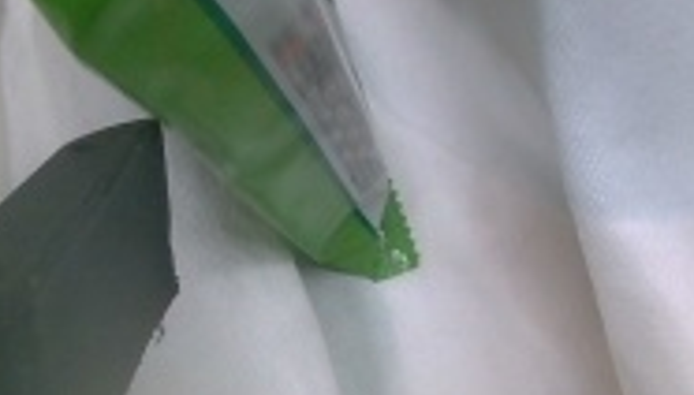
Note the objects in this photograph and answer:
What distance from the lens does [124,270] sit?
8.4 centimetres

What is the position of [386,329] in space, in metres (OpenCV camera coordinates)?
(0.008, 0.027, 0.173)

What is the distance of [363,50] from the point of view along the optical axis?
200 millimetres

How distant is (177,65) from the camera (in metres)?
0.07

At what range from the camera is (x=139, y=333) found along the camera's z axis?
8.8cm

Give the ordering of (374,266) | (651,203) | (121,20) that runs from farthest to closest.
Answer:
1. (374,266)
2. (651,203)
3. (121,20)

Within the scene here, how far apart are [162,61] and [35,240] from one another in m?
0.02

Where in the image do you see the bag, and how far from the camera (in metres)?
(643, 98), 0.144 metres

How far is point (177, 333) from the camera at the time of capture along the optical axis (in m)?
0.17

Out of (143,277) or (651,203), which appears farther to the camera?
(651,203)

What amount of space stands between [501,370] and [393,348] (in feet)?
0.07

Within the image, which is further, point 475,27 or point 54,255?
point 475,27

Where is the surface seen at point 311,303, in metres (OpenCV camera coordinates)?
(-0.007, 0.022, 0.177)

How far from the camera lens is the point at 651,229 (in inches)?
5.80

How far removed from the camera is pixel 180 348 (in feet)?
0.57

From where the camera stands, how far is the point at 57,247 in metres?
0.07

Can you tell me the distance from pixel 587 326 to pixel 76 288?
122mm

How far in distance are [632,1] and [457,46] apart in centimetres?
5.6
